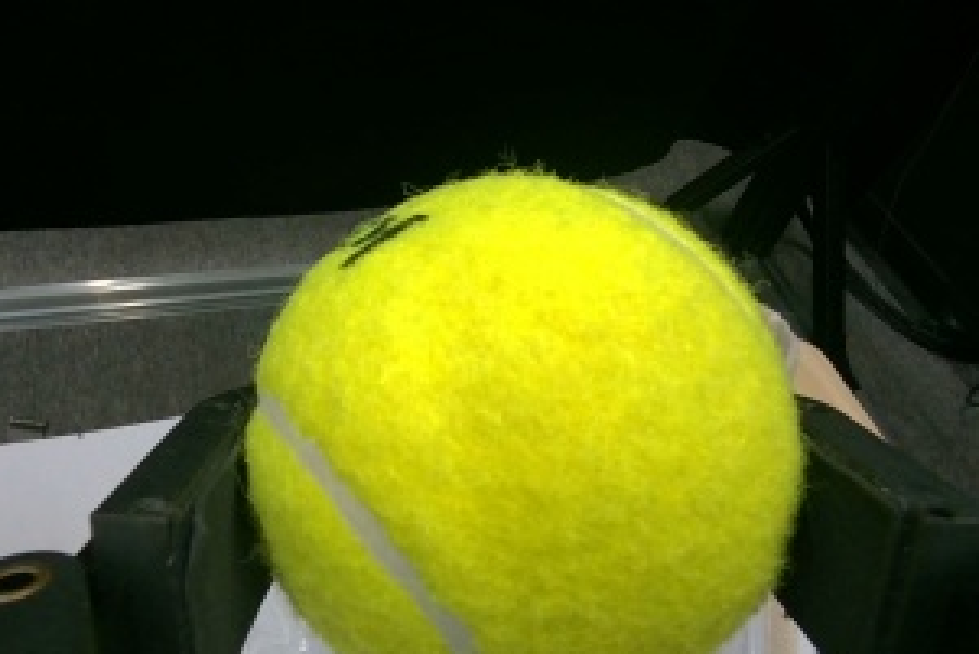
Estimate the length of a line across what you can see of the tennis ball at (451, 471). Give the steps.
True span ≈ 5.9 cm
Edges: (263, 534), (779, 362)
Span in pixels = √((779 − 263)² + (534 − 362)²) = 544 px
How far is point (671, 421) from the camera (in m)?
0.067
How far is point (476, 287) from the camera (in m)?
0.069
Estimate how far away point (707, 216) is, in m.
1.516
